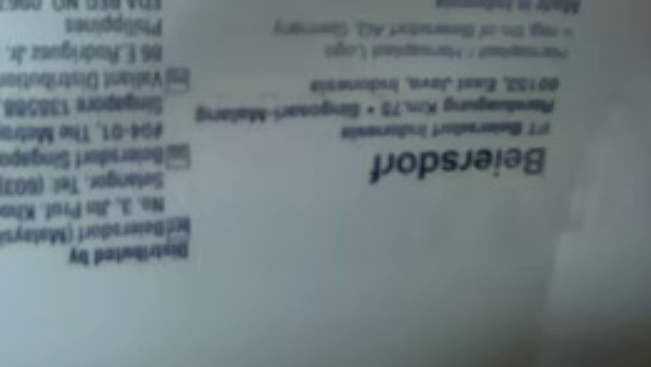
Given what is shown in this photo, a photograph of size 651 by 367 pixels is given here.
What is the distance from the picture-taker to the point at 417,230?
0.06m

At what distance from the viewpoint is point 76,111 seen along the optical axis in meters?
0.05

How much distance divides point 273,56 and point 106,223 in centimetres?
1.7

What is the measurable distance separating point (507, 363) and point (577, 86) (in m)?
0.02

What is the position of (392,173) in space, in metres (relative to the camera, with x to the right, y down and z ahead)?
(0.005, -0.001, 0.060)

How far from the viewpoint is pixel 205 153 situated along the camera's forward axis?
5.6cm

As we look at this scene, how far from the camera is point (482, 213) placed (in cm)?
6.3

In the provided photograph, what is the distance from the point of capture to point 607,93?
0.208ft

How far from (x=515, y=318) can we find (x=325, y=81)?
0.98 inches

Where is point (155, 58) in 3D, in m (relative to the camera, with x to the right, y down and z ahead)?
(-0.011, -0.008, 0.053)

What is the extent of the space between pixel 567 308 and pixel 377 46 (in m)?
0.03

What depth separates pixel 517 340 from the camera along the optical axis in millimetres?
68

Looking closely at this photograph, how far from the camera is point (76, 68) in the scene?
0.171ft

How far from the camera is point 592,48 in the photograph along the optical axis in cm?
6.2

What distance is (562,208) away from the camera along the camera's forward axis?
0.07m

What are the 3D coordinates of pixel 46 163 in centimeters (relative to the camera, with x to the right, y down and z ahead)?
(-1.9, -0.1, 5.4)
